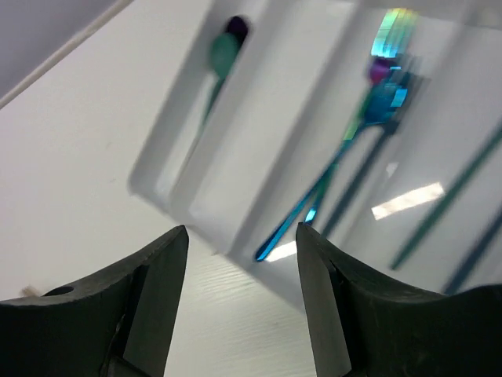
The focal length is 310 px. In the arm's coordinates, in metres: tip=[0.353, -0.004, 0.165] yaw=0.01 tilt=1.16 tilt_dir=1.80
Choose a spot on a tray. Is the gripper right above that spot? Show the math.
Tray: pixel (260, 140)
Going straight down, the gripper lands at: (319, 244)
Error right in the image ≈ -0.051 m
Error up in the image ≈ 0.102 m
Image right, in the arm's axes = (cos(yaw), sin(yaw)) = (cos(0.01), sin(0.01)) = (1.000, 0.010)
Image up, in the arm's axes = (-sin(yaw), cos(yaw)) = (-0.010, 1.000)
Move = error right × image right + error up × image up = -0.051 × (1.000, 0.010) + 0.102 × (-0.010, 1.000) = (-0.052, 0.101) m
Goal = tip + move = (0.353, -0.004) + (-0.052, 0.101) = (0.301, 0.097) m
Length of the move = √((-0.052)² + 0.101²) = 0.114 m
Lined up (within 0.02 m)? 0.114 ≥ 0.02, so no
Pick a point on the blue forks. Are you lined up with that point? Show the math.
Blue forks: pixel (369, 118)
Going straight down, the gripper lands at: (319, 244)
Error right in the image ≈ 0.052 m
Error up in the image ≈ 0.101 m
Image right, in the arm's axes = (cos(yaw), sin(yaw)) = (cos(0.01), sin(0.01)) = (1.000, 0.010)
Image up, in the arm's axes = (-sin(yaw), cos(yaw)) = (-0.010, 1.000)
Move = error right × image right + error up × image up = 0.052 × (1.000, 0.010) + 0.101 × (-0.010, 1.000) = (0.051, 0.102) m
Goal = tip + move = (0.353, -0.004) + (0.051, 0.102) = (0.404, 0.098) m
Length of the move = √(0.051² + 0.102²) = 0.114 m
Lined up (within 0.02 m)? 0.114 ≥ 0.02, so no
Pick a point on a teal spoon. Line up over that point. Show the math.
Teal spoon: pixel (222, 53)
Going straight down, the gripper lands at: (319, 244)
Error right in the image ≈ -0.081 m
Error up in the image ≈ 0.198 m
Image right, in the arm's axes = (cos(yaw), sin(yaw)) = (cos(0.01), sin(0.01)) = (1.000, 0.010)
Image up, in the arm's axes = (-sin(yaw), cos(yaw)) = (-0.010, 1.000)
Move = error right × image right + error up × image up = -0.081 × (1.000, 0.010) + 0.198 × (-0.010, 1.000) = (-0.083, 0.197) m
Goal = tip + move = (0.353, -0.004) + (-0.083, 0.197) = (0.270, 0.193) m
Length of the move = √((-0.083)² + 0.197²) = 0.214 m
Lined up before moving (within 0.02 m)? 0.214 ≥ 0.02, so no
